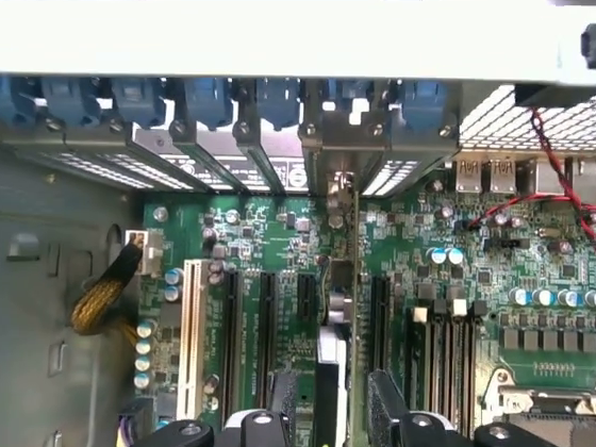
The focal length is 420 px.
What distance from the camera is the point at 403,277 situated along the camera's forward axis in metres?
0.233

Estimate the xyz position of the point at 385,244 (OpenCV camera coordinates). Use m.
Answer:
(0.049, 0.012, 0.235)

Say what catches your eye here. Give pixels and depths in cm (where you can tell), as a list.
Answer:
- gpu (331, 371)
- CPU socket (556, 415): 22.0 cm

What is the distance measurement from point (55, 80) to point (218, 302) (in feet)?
0.487

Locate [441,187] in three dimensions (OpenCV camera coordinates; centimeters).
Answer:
(7.7, -1.9, 22.4)

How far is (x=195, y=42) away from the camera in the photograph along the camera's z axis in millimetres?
89

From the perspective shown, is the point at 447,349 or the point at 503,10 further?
the point at 447,349

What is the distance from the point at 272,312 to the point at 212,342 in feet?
0.132

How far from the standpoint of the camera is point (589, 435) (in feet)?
0.721

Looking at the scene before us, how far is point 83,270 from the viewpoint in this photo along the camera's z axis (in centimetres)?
19.7

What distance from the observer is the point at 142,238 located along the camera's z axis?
0.216m

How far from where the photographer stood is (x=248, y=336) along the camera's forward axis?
0.769 ft

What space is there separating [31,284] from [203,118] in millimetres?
101

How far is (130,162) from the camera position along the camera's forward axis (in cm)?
15.9

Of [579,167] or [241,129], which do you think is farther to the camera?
[579,167]

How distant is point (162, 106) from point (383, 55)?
7.0 cm

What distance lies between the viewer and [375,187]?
19.6cm

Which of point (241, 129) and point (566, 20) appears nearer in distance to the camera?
point (566, 20)
